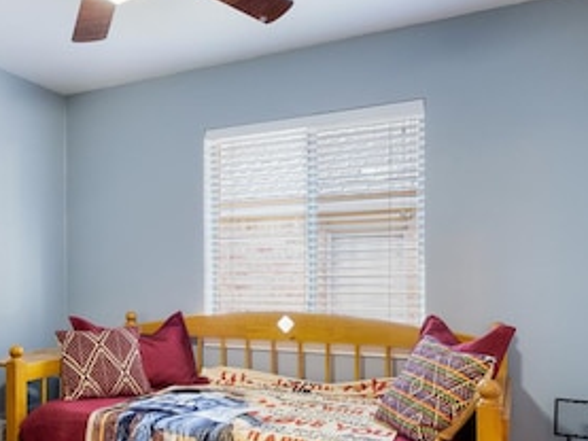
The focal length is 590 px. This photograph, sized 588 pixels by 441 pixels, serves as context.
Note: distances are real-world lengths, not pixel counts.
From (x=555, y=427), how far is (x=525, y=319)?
19.1 inches

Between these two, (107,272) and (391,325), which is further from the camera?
(107,272)

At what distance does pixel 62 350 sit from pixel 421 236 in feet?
6.18

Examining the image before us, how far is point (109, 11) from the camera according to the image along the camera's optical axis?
2.02 m

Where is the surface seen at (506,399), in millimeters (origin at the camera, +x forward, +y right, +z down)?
(2535, 850, 753)

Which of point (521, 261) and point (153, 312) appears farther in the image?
point (153, 312)

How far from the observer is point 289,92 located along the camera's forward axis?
11.1ft

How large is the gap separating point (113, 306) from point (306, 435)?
190 centimetres

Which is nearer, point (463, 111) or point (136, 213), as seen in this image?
point (463, 111)

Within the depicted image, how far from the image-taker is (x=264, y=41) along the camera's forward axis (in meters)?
3.22

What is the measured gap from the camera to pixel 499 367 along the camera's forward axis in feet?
8.21

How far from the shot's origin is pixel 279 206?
336cm

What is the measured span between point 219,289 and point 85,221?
1045 millimetres

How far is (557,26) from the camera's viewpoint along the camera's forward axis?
2944 mm

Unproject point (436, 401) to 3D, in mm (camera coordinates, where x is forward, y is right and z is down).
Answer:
(2132, 486, 652)

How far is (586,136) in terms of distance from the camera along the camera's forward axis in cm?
286

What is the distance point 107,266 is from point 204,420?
1.66m

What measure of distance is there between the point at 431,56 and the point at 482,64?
0.24 m

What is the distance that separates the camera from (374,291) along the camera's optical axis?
3.13 meters

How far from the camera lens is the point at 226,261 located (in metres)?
3.45

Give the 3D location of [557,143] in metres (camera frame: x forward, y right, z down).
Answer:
(2.90, 1.13, -0.32)
